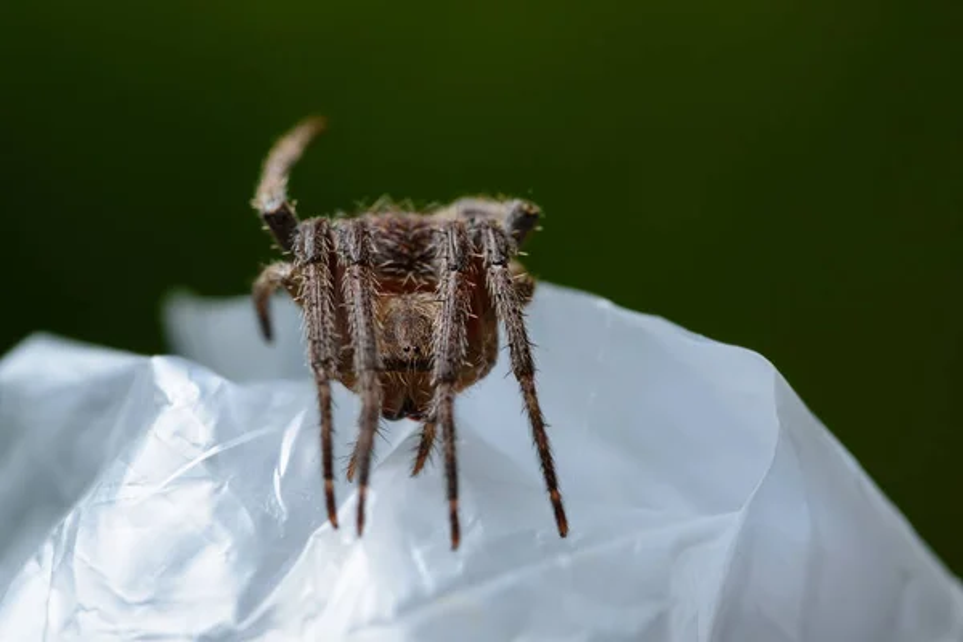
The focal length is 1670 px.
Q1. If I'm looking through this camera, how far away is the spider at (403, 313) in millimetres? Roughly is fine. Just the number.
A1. 68

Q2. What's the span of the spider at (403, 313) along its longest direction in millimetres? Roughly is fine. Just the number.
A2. 20

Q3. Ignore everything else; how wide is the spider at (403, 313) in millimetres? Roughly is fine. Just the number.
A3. 11

